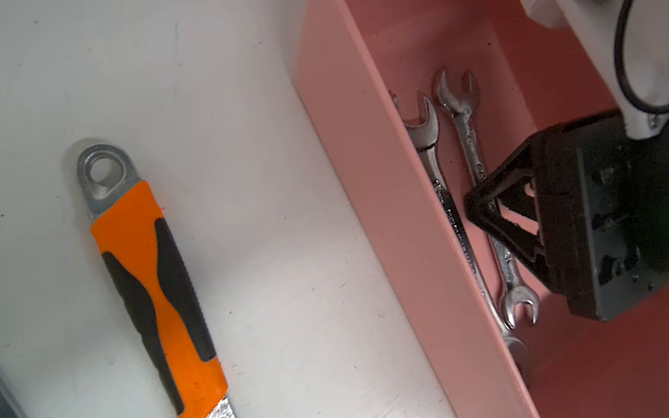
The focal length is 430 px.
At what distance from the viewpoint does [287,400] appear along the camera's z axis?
0.203m

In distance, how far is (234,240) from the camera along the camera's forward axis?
20.9 centimetres

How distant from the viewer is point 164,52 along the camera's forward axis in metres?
0.215

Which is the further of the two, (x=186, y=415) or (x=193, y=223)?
(x=193, y=223)

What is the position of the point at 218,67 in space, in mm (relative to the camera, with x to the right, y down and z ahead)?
(-56, -64, 221)

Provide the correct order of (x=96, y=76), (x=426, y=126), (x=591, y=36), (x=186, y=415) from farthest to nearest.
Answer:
1. (x=426, y=126)
2. (x=96, y=76)
3. (x=186, y=415)
4. (x=591, y=36)

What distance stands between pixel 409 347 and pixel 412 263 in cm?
6.0

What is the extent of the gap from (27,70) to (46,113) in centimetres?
1.8

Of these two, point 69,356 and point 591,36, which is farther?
point 69,356

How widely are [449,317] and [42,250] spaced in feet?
0.567

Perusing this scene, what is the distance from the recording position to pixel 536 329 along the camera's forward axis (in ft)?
0.816

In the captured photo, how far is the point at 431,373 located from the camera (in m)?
0.228

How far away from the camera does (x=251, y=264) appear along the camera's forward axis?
8.23 inches

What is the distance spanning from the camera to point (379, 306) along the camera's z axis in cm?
22.5

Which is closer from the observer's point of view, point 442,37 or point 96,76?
point 96,76

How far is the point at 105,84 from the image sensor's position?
0.671ft

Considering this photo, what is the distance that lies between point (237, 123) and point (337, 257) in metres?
0.080

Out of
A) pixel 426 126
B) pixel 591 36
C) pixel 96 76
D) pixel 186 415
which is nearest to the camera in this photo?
pixel 591 36

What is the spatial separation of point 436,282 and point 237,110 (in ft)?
0.409

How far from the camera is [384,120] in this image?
0.158 meters

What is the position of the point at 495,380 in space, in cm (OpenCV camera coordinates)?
(6.5, 6.5, 16.3)

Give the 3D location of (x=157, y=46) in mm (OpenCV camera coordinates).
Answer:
(-82, -70, 215)

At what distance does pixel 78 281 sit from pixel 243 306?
0.226 ft
